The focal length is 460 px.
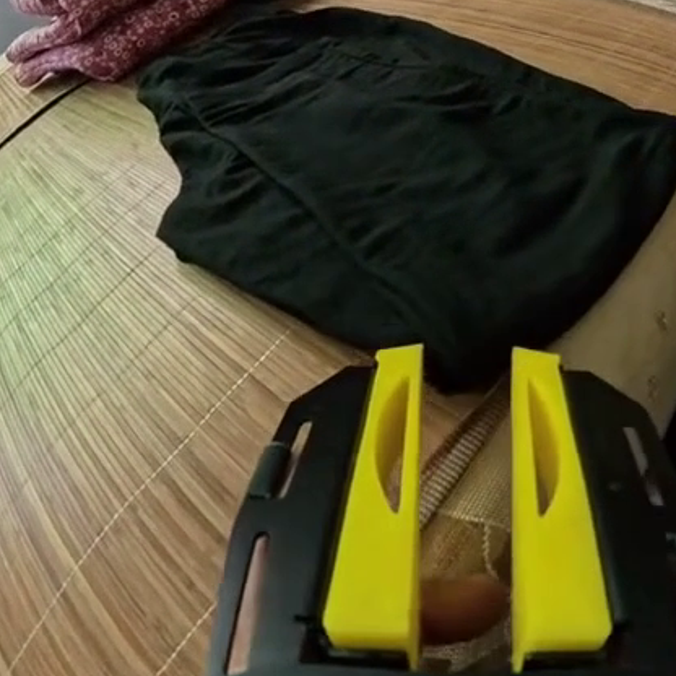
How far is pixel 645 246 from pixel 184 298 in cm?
31.0

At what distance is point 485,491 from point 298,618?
154mm

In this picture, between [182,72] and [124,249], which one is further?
[182,72]

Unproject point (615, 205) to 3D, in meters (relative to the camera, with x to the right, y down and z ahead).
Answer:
(0.168, -0.087, 0.245)

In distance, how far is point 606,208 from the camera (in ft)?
0.805

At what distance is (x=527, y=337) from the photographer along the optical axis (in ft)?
0.708

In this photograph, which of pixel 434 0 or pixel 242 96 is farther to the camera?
pixel 434 0

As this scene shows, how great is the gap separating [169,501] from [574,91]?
0.415 m

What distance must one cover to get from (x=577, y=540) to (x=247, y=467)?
0.625ft

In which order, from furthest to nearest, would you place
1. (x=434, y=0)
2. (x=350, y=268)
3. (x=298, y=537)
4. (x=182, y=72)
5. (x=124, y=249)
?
(x=434, y=0)
(x=182, y=72)
(x=124, y=249)
(x=350, y=268)
(x=298, y=537)

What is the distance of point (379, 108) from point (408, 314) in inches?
8.46

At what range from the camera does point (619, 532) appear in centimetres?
6.4

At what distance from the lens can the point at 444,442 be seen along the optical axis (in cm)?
20.9

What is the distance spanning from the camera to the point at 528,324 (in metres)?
0.215

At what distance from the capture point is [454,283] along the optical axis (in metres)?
0.232

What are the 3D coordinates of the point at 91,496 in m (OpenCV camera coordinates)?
(-0.148, 0.087, 0.246)

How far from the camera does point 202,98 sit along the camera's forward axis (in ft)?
1.355

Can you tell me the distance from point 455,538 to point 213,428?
141mm

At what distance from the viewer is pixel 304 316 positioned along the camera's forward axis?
255 millimetres

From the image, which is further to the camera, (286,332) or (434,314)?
(286,332)

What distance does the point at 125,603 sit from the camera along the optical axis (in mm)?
205

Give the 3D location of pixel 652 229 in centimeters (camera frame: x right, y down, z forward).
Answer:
(19.9, -7.5, 24.6)

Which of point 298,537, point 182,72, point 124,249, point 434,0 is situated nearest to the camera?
point 298,537
